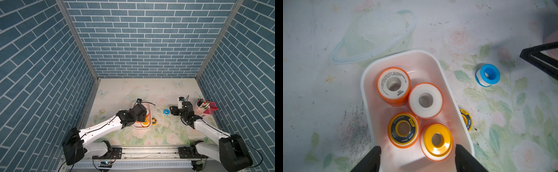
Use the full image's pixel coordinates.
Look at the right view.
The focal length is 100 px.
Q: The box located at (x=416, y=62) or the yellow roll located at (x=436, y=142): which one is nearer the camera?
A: yellow roll
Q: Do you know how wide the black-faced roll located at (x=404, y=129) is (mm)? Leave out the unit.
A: 65
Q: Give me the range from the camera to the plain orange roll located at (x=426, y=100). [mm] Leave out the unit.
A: 226
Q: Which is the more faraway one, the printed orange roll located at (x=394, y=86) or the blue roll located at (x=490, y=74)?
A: blue roll
